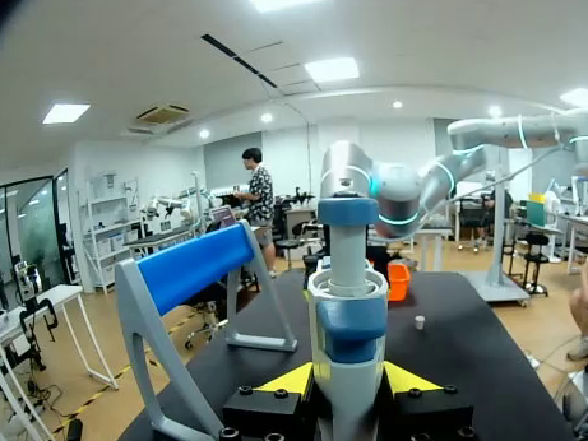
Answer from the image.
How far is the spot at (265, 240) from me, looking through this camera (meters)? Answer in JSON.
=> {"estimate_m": 3.237}
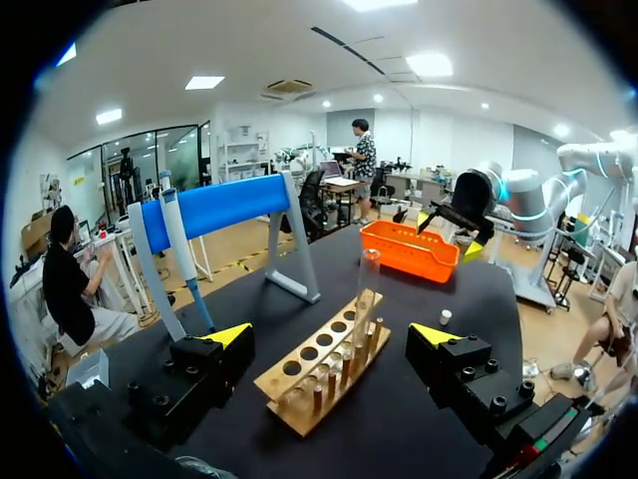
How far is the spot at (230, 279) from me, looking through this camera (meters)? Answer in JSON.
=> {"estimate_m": 1.839}
